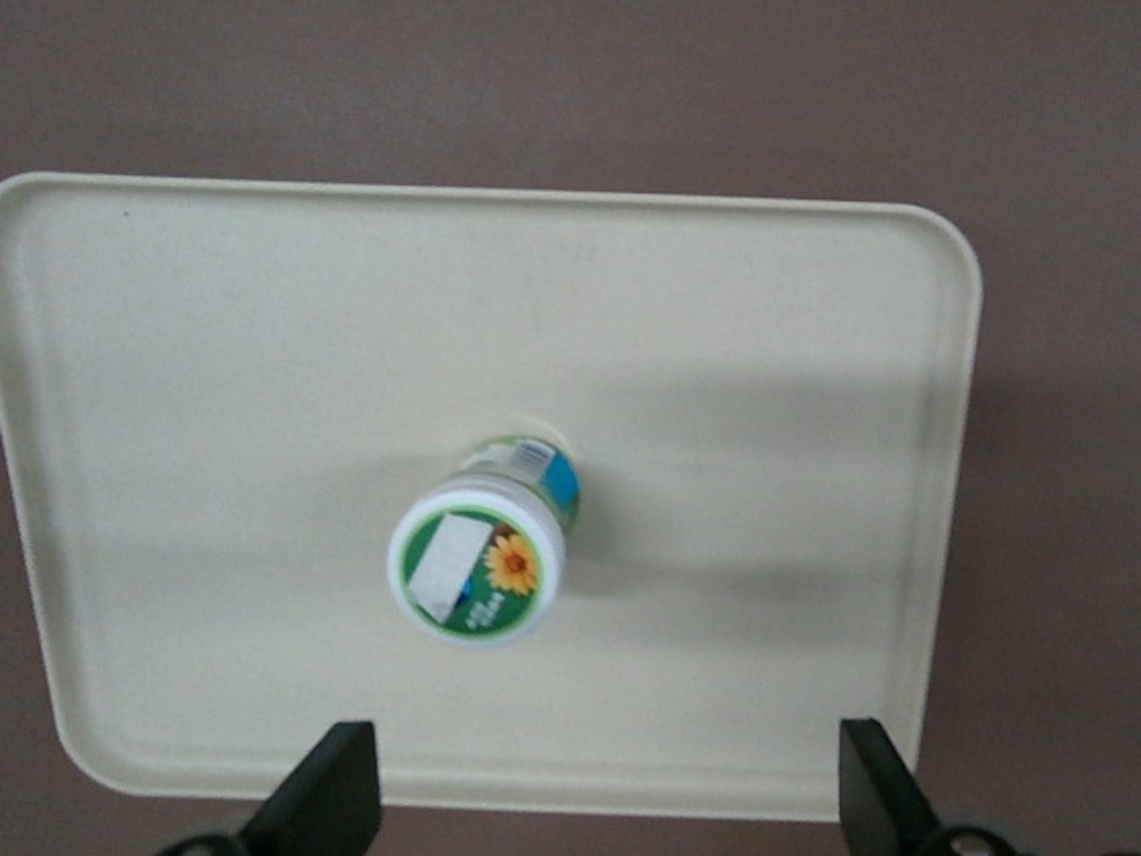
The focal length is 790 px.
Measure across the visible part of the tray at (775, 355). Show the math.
Actual size ≈ 27.0 cm
Opposite edges: (470, 807), (492, 192)
Size in pixels = sqrt((492 - 470)^2 + (807 - 192)^2) = 615 px
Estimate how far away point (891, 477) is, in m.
0.324
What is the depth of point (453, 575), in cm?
24.6
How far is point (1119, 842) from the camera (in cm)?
37.2
